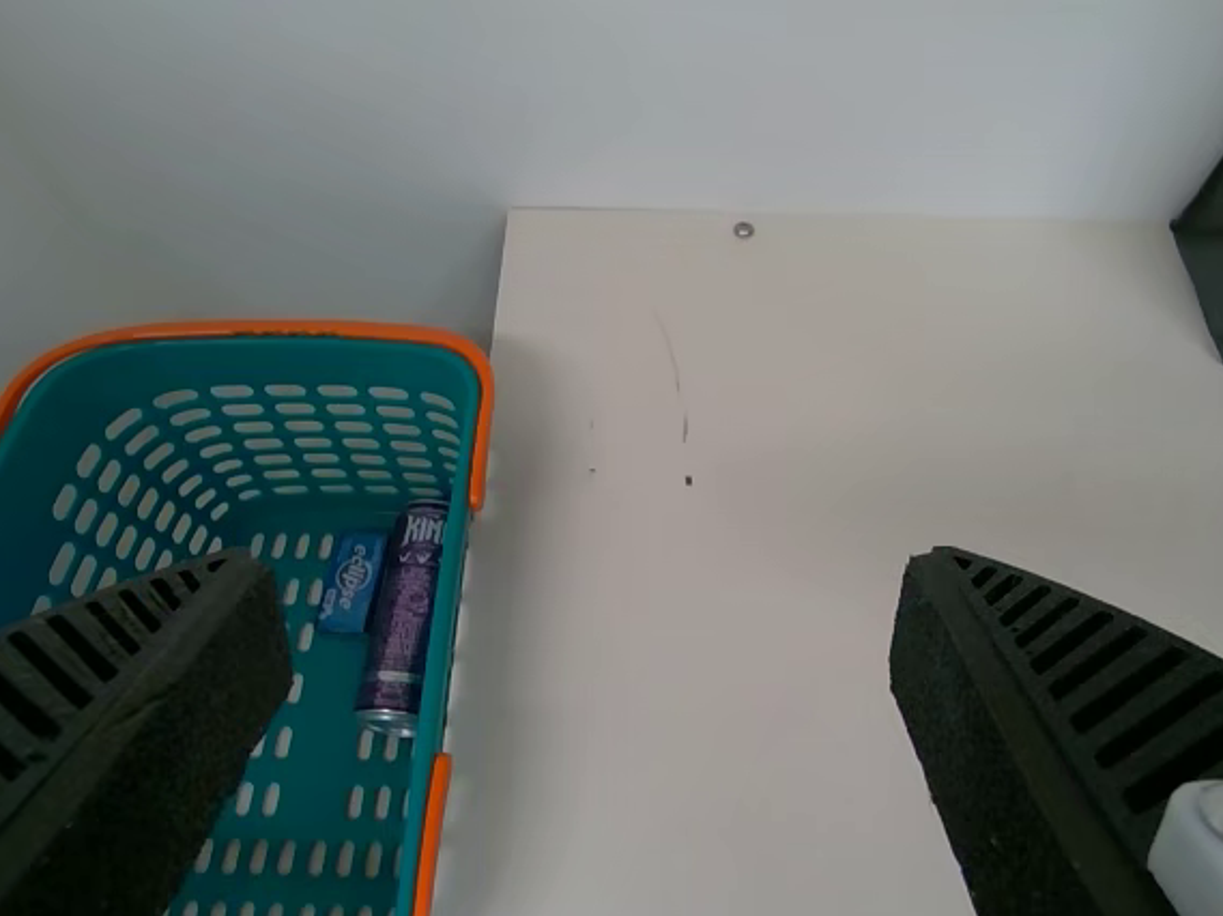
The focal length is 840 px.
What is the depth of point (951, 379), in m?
0.54
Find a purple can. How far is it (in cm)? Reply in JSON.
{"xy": [403, 609], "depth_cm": 56.0}
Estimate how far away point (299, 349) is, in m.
0.50
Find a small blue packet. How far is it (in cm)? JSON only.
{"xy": [353, 581], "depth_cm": 60.2}
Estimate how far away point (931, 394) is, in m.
0.53
